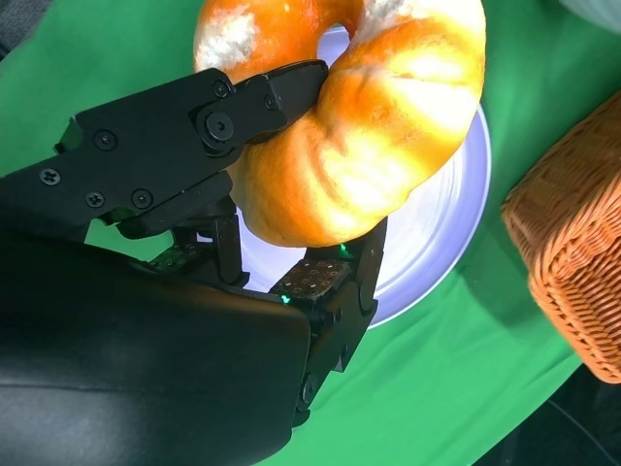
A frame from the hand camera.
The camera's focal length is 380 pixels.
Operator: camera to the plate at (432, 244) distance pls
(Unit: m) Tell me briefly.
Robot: The plate at (432, 244) sits about 0.271 m away.
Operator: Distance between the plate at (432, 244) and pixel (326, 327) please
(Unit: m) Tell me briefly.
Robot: Close to 0.192 m.
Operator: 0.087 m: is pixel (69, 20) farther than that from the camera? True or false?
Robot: True.
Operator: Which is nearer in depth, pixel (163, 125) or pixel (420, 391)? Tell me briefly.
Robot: The nearer one is pixel (163, 125).
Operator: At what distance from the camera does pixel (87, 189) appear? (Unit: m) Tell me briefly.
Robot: 0.064 m or so.
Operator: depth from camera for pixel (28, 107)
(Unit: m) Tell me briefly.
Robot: The camera is 0.177 m from pixel (28, 107).
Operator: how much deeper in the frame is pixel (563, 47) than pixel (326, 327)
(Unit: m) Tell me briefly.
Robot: About 0.146 m.
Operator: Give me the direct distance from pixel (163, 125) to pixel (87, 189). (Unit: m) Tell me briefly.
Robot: The distance is about 0.018 m.
